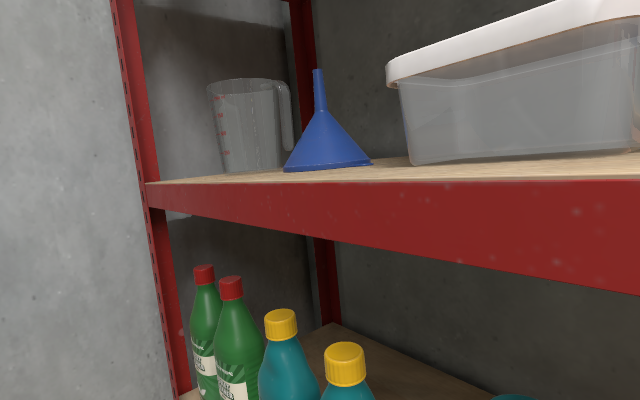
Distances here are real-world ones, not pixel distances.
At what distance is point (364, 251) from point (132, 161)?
53.2cm

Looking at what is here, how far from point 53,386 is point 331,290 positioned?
60.2cm

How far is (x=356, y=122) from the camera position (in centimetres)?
78.2

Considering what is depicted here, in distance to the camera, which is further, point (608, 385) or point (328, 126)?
point (608, 385)

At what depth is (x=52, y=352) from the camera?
645 mm

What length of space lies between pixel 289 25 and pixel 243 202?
731 mm

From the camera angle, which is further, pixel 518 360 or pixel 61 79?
pixel 61 79

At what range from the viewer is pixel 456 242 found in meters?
0.169

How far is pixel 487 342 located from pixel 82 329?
2.443ft

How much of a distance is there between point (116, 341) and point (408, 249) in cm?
73.4

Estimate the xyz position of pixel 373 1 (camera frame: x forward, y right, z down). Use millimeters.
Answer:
(697, 105, -390)

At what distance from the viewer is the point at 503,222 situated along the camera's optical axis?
15.1 centimetres

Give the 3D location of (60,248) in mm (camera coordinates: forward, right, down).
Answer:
(647, -473, 88)

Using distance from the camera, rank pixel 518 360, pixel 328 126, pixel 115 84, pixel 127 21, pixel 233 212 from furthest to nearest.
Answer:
pixel 115 84 > pixel 127 21 > pixel 518 360 > pixel 328 126 > pixel 233 212

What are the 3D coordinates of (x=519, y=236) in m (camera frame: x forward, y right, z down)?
(0.146, 0.082, 0.015)

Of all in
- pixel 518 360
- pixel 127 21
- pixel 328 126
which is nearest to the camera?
pixel 328 126

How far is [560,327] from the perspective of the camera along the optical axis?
0.526 metres

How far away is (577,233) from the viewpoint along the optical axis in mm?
130

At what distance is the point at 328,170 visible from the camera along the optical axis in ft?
1.258

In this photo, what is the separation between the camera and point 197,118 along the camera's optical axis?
0.797 m

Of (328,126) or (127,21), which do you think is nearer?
(328,126)

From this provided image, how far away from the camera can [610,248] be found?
0.123 m

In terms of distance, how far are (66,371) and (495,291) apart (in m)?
0.785
